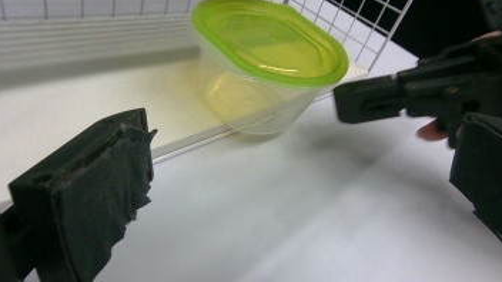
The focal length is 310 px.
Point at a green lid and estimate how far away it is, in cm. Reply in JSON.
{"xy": [271, 43], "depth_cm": 22.0}
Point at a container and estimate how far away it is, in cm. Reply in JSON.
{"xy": [264, 97], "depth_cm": 19.1}
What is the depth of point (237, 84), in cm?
19.3
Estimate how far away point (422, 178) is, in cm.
26.8
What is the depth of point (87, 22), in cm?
25.5
